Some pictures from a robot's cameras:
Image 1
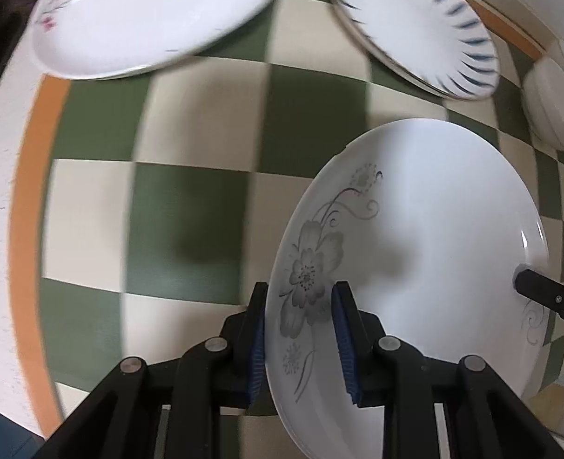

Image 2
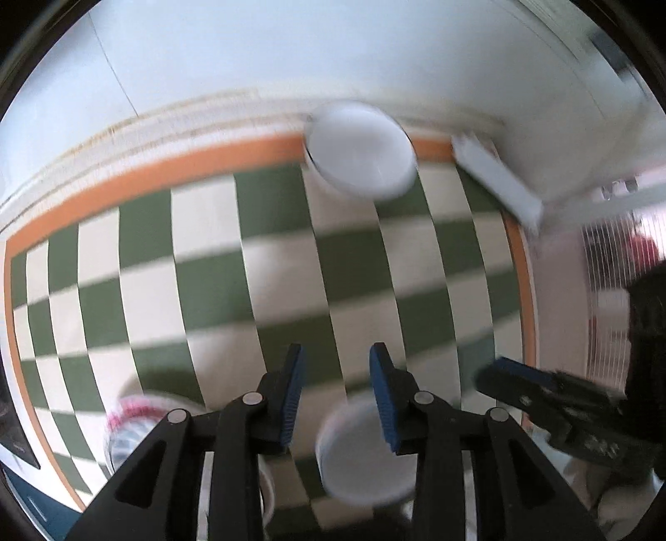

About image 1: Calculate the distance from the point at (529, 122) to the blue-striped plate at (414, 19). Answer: About 20.0 cm, straight-line.
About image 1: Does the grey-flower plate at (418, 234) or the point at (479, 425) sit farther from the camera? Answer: The grey-flower plate at (418, 234) is the farther one.
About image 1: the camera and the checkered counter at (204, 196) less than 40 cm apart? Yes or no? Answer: yes
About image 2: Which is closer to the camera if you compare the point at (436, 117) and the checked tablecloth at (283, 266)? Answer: The checked tablecloth at (283, 266), I think.
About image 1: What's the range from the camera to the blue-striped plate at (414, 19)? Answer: About 21.7 cm from the camera.
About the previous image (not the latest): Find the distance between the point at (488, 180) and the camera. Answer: That's 16.1 cm.
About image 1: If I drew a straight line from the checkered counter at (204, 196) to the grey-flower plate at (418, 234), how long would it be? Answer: 14.2 cm or so.
